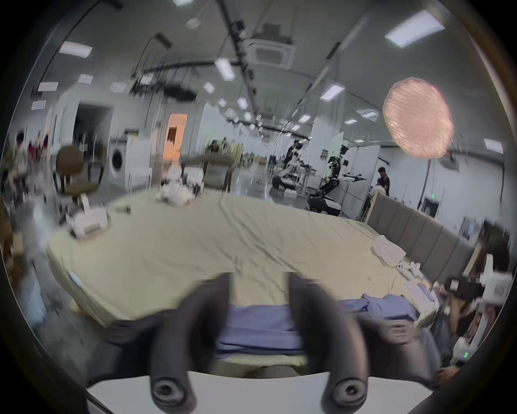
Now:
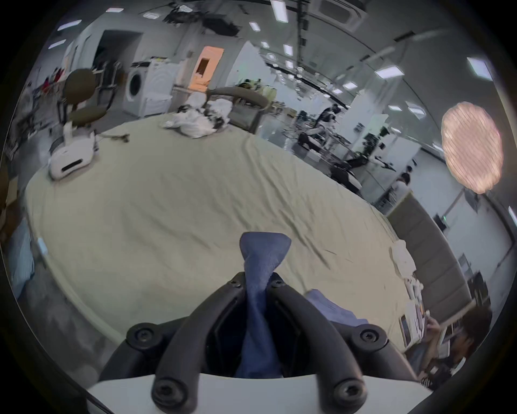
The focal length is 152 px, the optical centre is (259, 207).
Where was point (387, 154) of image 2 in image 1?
[354, 167]
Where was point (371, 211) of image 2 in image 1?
[347, 223]
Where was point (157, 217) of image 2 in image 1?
[167, 259]
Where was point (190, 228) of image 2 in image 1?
[190, 263]
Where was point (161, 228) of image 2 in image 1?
[171, 265]
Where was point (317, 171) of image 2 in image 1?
[287, 207]
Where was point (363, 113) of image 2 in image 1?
[324, 138]
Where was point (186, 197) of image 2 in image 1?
[183, 246]
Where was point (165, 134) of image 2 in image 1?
[157, 205]
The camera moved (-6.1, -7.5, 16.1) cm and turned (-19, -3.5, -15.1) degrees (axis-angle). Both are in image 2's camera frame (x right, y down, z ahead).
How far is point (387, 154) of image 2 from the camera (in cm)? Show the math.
In image 1: (354, 167)
Lens distortion: too large to triangulate
Depth ≈ 251.6 cm
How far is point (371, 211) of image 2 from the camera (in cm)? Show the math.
In image 1: (347, 223)
Lens distortion: too large to triangulate
Depth ≈ 101.0 cm
